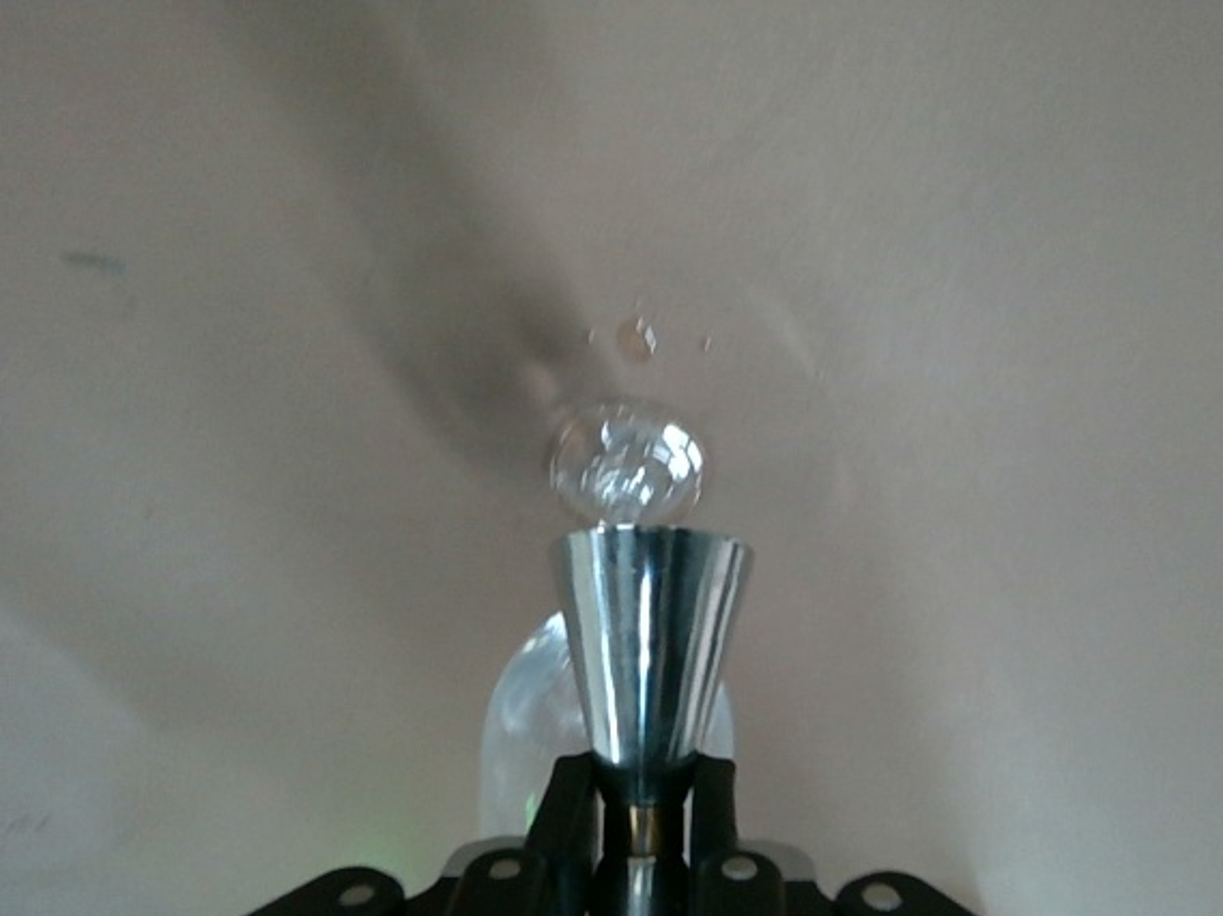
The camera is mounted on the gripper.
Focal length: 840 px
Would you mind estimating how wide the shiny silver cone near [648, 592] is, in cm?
2.7 centimetres
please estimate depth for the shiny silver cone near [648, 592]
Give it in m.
0.143 metres
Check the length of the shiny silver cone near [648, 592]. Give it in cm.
4.1 centimetres
